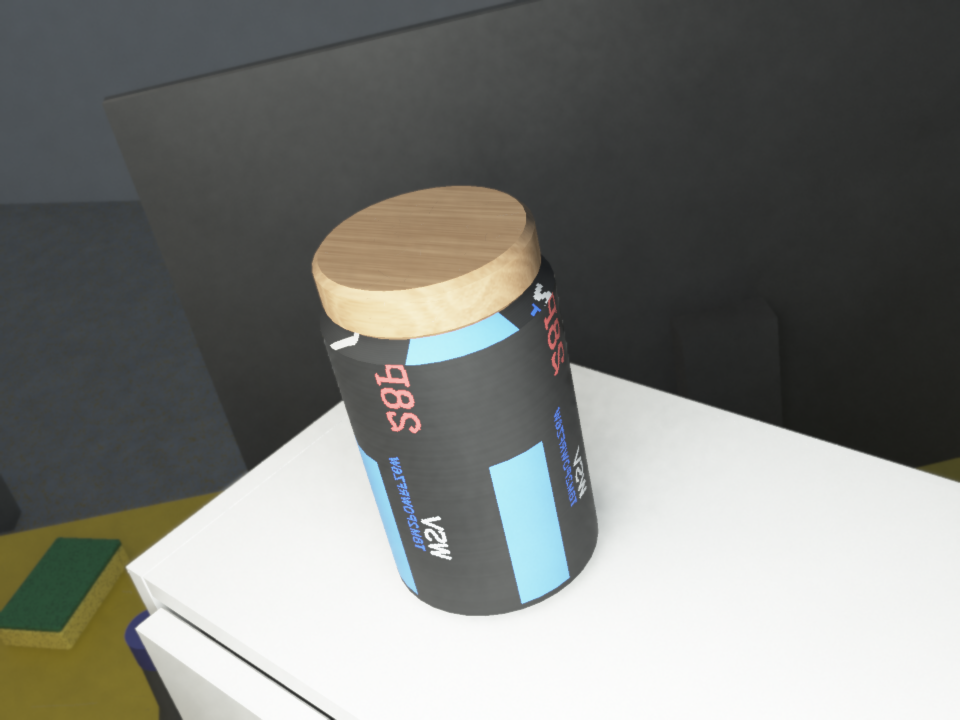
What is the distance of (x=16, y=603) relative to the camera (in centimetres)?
93.2

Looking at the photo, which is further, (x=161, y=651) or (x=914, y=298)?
(x=914, y=298)

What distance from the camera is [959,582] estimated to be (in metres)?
0.324

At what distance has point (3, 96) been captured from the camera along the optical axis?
3.945 metres

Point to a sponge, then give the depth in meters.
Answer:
[62, 592], 0.932 meters

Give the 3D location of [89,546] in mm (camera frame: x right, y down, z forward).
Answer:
(-345, 165, 977)

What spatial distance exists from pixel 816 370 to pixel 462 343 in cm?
44.1

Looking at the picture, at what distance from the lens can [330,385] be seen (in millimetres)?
633

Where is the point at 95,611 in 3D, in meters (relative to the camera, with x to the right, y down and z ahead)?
(-0.328, 0.214, 0.941)

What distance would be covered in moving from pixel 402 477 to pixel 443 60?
29.0cm

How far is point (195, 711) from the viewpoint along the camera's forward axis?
40.1 cm

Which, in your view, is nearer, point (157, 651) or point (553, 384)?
point (553, 384)

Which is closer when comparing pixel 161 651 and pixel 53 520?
pixel 161 651

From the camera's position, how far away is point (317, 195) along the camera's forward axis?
1.872 ft

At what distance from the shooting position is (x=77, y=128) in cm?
392.0

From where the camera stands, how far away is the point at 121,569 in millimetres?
977

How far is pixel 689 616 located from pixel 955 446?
1.527ft

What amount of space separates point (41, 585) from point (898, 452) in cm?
69.9
